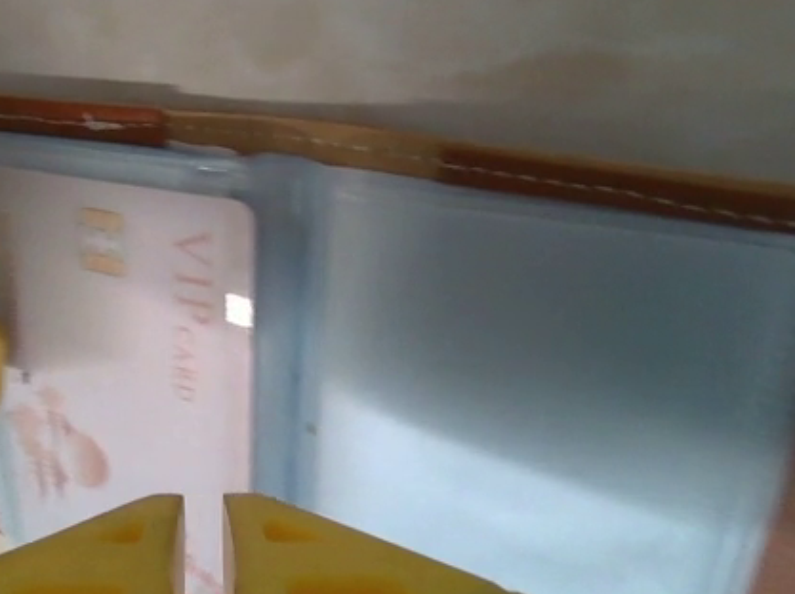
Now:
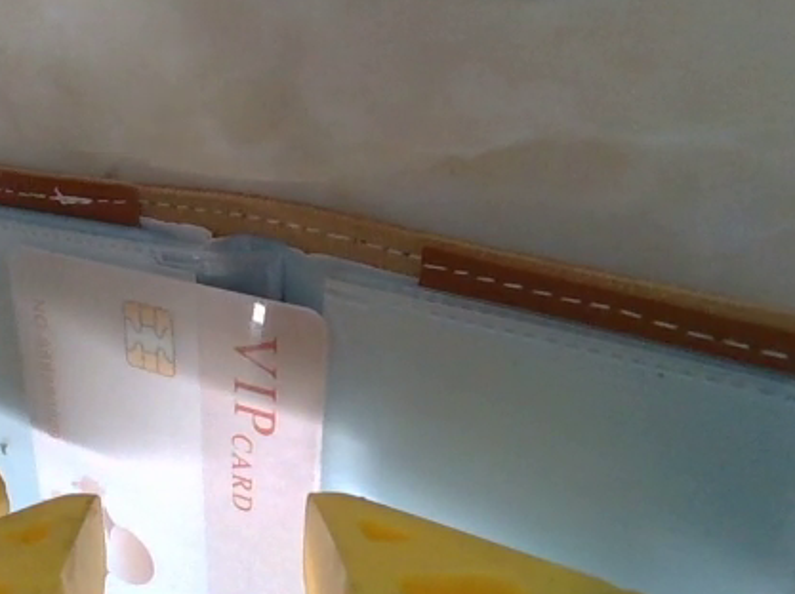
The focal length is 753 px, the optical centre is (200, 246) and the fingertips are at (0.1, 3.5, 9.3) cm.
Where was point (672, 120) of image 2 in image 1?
[670, 30]
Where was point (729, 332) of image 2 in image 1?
[718, 201]
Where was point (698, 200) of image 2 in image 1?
[694, 99]
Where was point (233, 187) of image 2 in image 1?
[260, 109]
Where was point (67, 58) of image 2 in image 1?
out of view
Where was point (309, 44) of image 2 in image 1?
out of view
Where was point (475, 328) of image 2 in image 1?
[482, 215]
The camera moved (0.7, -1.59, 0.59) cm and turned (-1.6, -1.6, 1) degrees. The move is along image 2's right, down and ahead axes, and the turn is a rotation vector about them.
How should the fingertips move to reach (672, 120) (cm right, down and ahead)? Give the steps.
In image 1: (670, 30)
Lens distortion: small
Corrected for the turn = (670, 30) rotated by (1.6, 1.6, -1) degrees = (700, -6)
Shift in y = -6 - 120 = -126 px
Pixels from centre = -6 - 246 = -252 px
Depth = (focal length * move down - pixels from centre * move ahead) / shift = (753 * (-1.59) - (-252) * 0.59) / (-126) = (-1197.27 - (-148.68)) / (-126) = -1048.59 / (-126) = 8.3 cm
Right of the camera = (x - centre x) * depth / focal length = (672 - 200) * 8.3 / 753 = 5.2 cm
Down from the camera = (y - centre y) * depth / focal length = (120 - 246) * 8.3 / 753 = -1.4 cm
From the fingertips = (right, down, depth) - fingertips = (5.2, -1.4, 8.3) - (0.1, 3.5, 9.3) = (5.1, -4.9, -1.0) cm
Between the fingers? no
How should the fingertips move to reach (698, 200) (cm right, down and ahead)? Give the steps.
In image 1: (694, 99)
Lens distortion: small
Corrected for the turn = (694, 99) rotated by (1.6, 1.6, -1) degrees = (725, 65)
Shift in y = 65 - 200 = -135 px
Pixels from centre = 65 - 246 = -181 px
Depth = (focal length * move down - pixels from centre * move ahead) / shift = (753 * (-1.59) - (-181) * 0.59) / (-135) = (-1197.27 - (-106.79)) / (-135) = -1090.48 / (-135) = 8.1 cm
Right of the camera = (x - centre x) * depth / focal length = (698 - 200) * 8.1 / 753 = 5.4 cm
Down from the camera = (y - centre y) * depth / focal length = (200 - 246) * 8.1 / 753 = -0.5 cm
From the fingertips = (right, down, depth) - fingertips = (5.4, -0.5, 8.1) - (0.1, 3.5, 9.3) = (5.3, -4.0, -1.2) cm
Between the fingers? no
